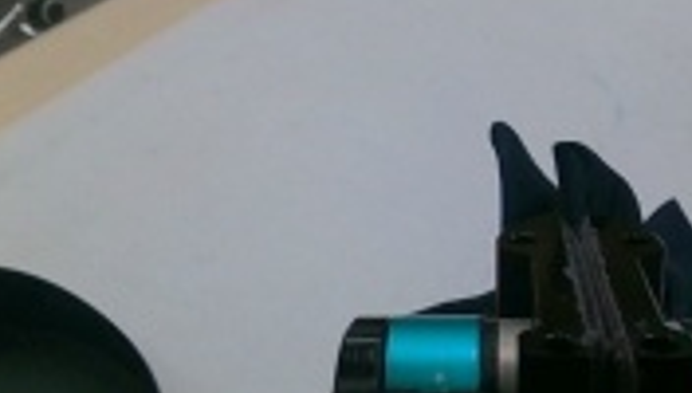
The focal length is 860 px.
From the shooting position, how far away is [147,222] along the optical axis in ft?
1.070

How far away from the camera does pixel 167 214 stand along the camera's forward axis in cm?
32.9

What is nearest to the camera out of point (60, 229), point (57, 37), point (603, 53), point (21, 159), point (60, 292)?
point (60, 292)

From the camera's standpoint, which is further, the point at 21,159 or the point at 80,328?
the point at 21,159

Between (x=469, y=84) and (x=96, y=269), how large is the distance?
0.169 m

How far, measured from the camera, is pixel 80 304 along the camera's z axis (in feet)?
0.855

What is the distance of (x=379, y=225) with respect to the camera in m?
0.316

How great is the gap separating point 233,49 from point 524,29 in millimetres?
134

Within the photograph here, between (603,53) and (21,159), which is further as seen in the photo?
(603,53)

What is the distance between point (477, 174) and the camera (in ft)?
1.089

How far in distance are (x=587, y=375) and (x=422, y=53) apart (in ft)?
1.065

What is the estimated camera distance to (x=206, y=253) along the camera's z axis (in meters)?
0.313

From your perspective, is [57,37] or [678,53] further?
[57,37]

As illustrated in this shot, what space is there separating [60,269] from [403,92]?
0.499 feet

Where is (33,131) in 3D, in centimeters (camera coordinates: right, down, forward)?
(-12.2, -2.5, 36.8)

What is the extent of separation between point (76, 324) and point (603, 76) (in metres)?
0.237

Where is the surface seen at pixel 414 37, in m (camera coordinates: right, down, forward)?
(0.033, -0.073, 0.401)

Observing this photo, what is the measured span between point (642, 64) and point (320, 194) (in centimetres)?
16.2

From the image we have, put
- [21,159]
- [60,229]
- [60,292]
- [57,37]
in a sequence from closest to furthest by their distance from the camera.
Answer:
[60,292]
[60,229]
[21,159]
[57,37]

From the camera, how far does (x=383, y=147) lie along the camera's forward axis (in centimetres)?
34.7

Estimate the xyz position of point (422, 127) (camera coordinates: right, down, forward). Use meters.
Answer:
(0.033, -0.028, 0.355)

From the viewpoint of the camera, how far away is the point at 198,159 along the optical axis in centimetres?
34.9

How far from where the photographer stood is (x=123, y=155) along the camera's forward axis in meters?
0.354
